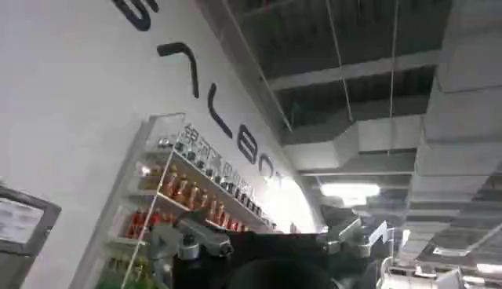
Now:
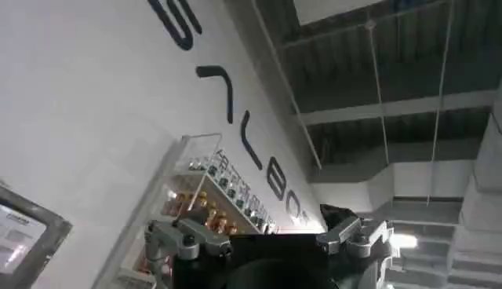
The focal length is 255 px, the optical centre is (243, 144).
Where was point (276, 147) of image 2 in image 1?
[245, 114]
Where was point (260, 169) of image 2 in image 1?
[231, 137]
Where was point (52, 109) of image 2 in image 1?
out of view
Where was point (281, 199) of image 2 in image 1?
[253, 162]
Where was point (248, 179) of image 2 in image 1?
[219, 148]
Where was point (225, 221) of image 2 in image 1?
[196, 189]
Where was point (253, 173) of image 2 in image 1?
[224, 141]
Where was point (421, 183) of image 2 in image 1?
[383, 136]
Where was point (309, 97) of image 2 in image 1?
[271, 62]
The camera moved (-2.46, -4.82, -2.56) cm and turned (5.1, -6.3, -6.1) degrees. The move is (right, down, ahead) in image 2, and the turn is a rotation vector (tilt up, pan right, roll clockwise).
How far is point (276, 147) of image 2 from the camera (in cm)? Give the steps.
Same point in image 1: (245, 114)
Lens distortion: small
With the camera's turn undone = (245, 114) rotated by (-5.1, 6.3, 6.1) degrees = (275, 139)
Disparity in y = 139 − 147 = -8 px, too small to triangulate
Depth by eye ≈ 161.5 cm
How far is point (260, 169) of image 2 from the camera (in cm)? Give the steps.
Same point in image 1: (231, 137)
Lens distortion: small
With the camera's turn undone = (231, 137) rotated by (-5.1, 6.3, 6.1) degrees = (259, 160)
Disparity in y = 160 − 169 = -9 px, too small to triangulate
Depth by eye ≈ 144.0 cm
